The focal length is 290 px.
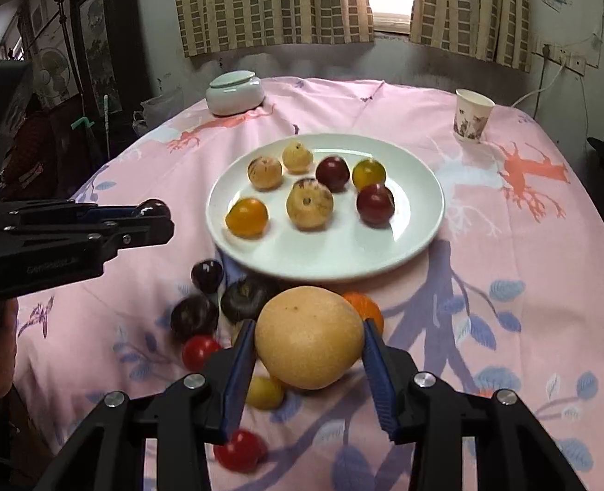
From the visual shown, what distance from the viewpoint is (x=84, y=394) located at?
6.73 inches

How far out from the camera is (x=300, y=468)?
143mm

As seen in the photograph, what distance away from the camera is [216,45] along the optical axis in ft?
3.396

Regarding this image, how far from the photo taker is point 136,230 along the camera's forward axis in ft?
0.475

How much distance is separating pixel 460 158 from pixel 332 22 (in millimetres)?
859

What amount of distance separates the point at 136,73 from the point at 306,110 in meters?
1.442

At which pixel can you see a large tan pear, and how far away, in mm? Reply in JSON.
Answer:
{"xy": [310, 336], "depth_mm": 99}

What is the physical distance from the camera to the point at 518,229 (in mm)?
257

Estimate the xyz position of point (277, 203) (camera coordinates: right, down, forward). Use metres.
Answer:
(-0.029, -0.049, 0.326)

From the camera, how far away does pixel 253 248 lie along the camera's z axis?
278mm

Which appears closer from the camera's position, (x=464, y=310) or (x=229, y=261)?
(x=464, y=310)

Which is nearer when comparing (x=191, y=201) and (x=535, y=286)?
(x=535, y=286)

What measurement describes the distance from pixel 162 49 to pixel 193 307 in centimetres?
170.6

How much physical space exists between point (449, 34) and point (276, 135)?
806 mm

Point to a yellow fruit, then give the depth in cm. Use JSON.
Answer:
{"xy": [265, 392], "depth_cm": 16.7}

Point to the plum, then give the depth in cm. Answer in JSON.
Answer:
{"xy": [154, 207], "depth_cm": 17.2}

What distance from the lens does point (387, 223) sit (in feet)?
0.934

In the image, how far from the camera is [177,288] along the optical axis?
0.259 meters

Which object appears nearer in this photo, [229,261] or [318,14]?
[229,261]

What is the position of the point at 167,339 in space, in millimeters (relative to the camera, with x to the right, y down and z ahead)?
(-117, 80, 218)
